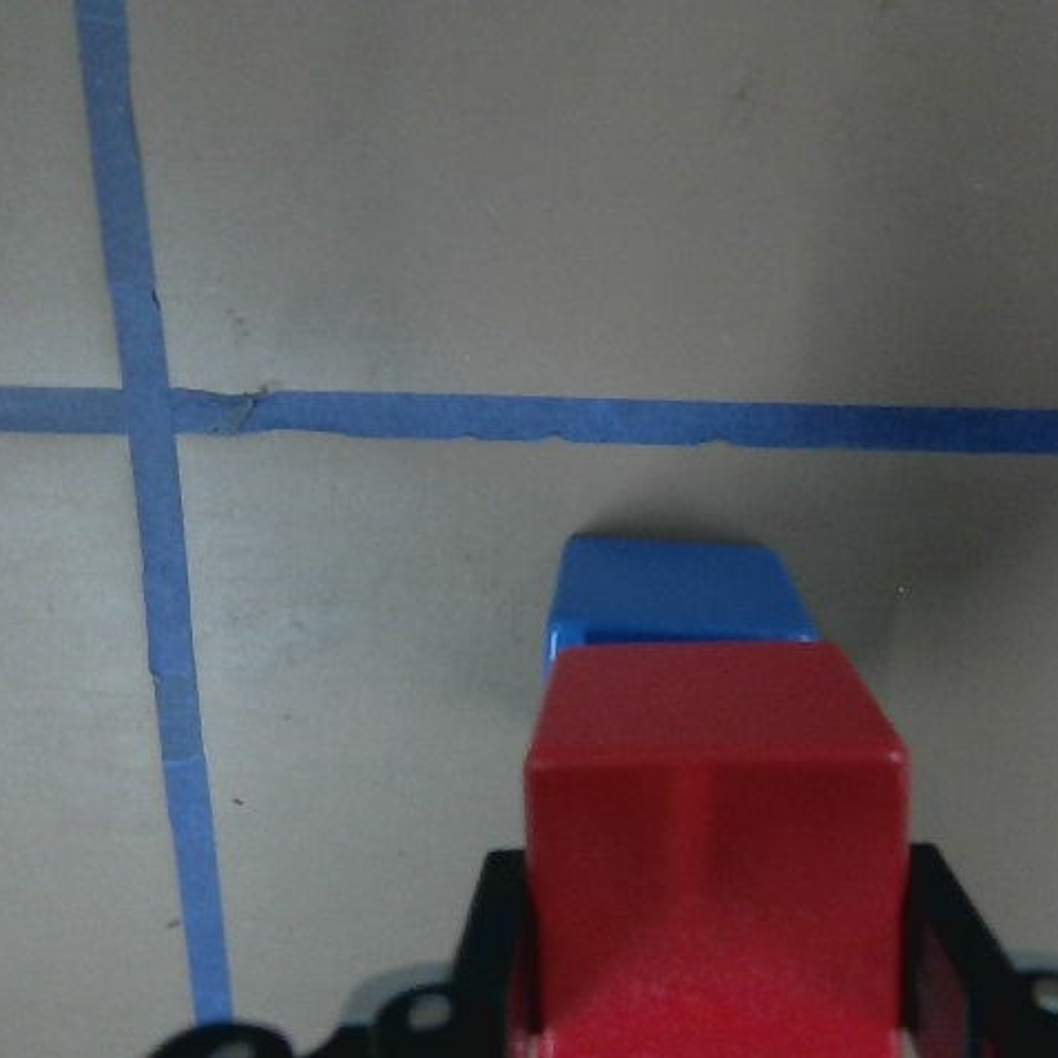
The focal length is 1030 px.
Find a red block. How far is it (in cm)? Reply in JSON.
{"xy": [720, 784], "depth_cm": 13.8}
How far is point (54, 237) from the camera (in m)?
0.21
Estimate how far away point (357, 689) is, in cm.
24.0
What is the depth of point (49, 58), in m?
0.20
